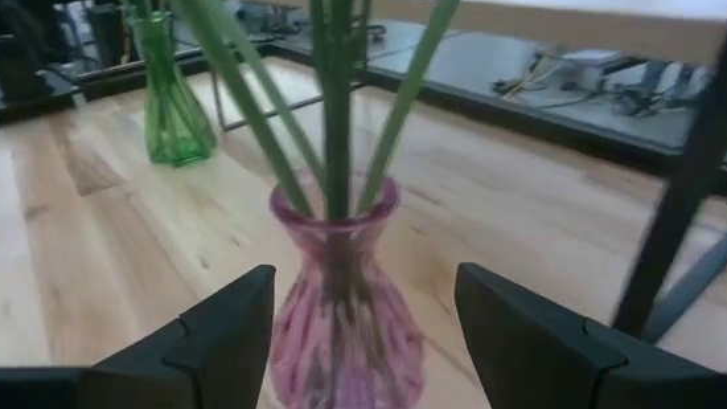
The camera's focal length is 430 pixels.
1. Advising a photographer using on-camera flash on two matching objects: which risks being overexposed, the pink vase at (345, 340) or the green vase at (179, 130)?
the pink vase
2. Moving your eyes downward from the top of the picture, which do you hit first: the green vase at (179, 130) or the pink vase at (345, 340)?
the green vase
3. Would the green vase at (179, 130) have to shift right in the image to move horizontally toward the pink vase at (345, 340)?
yes
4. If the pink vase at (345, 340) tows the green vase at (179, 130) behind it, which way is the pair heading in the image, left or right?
right
